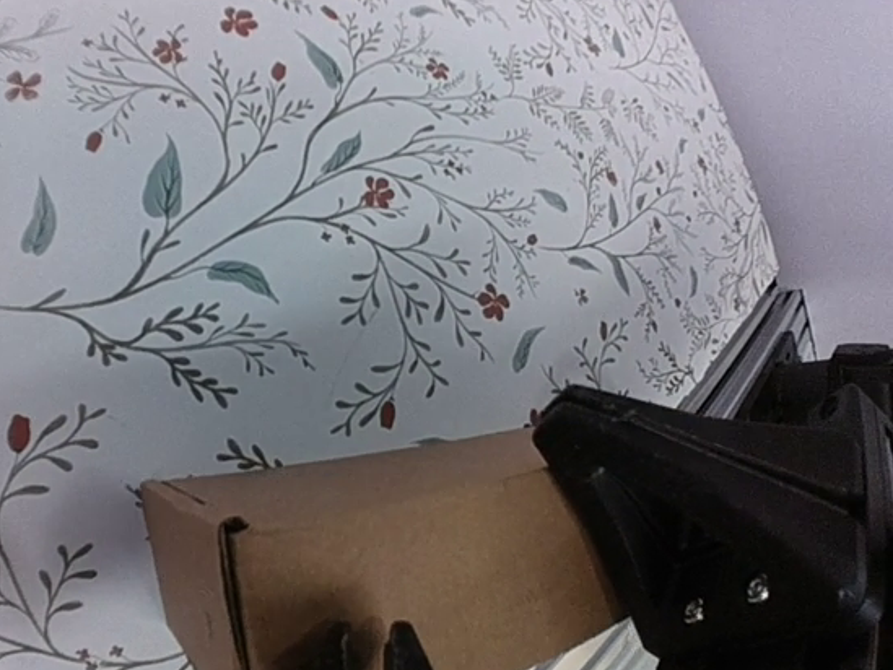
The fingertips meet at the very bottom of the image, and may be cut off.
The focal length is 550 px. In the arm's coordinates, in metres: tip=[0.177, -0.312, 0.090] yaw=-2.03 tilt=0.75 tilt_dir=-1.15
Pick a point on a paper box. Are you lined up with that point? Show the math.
Paper box: pixel (407, 539)
Where the gripper would land if it went straight down: (360, 641)
Offset right in the picture ~ 0.011 m
Offset up in the picture ~ 0.019 m
Picture right, in the arm's axes = (cos(yaw), sin(yaw)) = (cos(-2.03), sin(-2.03)) = (-0.443, -0.896)
Picture up, in the arm's axes = (-sin(yaw), cos(yaw)) = (0.896, -0.443)
Move = offset right * picture right + offset up * picture up = 0.011 * (-0.443, -0.896) + 0.019 * (0.896, -0.443) = (0.012, -0.018) m
Goal = tip + move = (0.177, -0.312) + (0.012, -0.018) = (0.189, -0.330) m
Distance to move = sqrt(0.012**2 + (-0.018)**2) = 0.022 m
Lined up (within 0.02 m)? 0.022 >= 0.02, so no
